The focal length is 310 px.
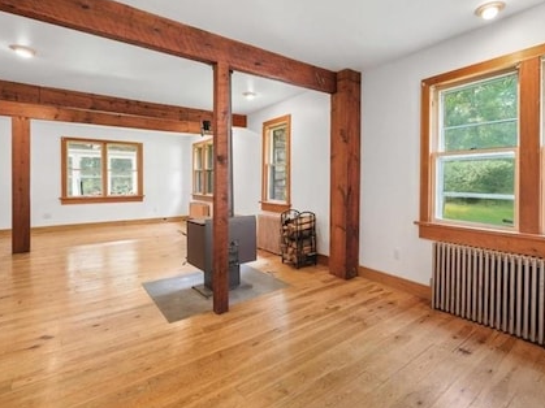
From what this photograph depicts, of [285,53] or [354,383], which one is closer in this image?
[354,383]

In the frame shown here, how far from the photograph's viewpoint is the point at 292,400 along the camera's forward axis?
68.6 inches

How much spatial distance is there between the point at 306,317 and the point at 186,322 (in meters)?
1.01

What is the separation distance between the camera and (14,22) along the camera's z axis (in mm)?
2885

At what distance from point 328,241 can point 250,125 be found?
9.76 feet

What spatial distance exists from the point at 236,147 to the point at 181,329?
14.1 feet

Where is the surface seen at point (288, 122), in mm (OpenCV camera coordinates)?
(304, -1323, 4919)

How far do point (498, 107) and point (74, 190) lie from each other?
8491 mm

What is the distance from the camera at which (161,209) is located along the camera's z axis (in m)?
8.94

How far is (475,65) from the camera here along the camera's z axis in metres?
2.37

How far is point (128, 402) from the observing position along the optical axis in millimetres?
1883

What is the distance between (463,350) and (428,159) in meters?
1.71

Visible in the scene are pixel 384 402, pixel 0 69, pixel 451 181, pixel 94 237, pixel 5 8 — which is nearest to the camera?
pixel 384 402

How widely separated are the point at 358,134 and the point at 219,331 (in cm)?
256

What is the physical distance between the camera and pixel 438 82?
2.68m

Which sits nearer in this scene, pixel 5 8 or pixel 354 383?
pixel 354 383

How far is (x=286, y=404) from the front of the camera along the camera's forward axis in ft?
5.64

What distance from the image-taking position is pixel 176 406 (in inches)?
71.3

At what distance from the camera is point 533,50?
1.98 meters

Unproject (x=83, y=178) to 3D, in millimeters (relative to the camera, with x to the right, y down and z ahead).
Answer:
(-4234, -632, 8043)

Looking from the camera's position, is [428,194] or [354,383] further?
[428,194]

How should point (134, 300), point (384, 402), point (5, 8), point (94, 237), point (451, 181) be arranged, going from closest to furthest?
point (384, 402)
point (5, 8)
point (451, 181)
point (134, 300)
point (94, 237)

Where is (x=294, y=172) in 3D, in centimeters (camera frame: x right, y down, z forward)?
(40, -52, 484)
